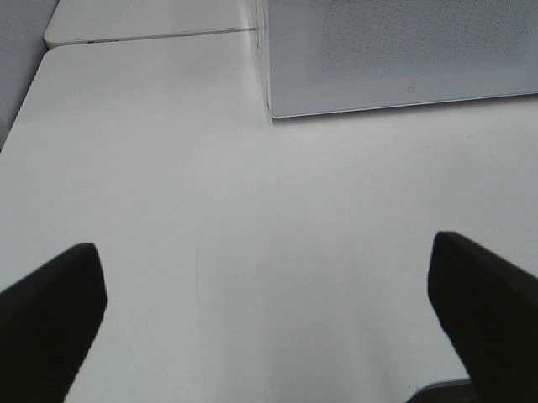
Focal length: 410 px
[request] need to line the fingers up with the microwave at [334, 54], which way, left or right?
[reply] right
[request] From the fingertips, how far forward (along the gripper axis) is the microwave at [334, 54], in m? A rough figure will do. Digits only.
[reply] 0.39
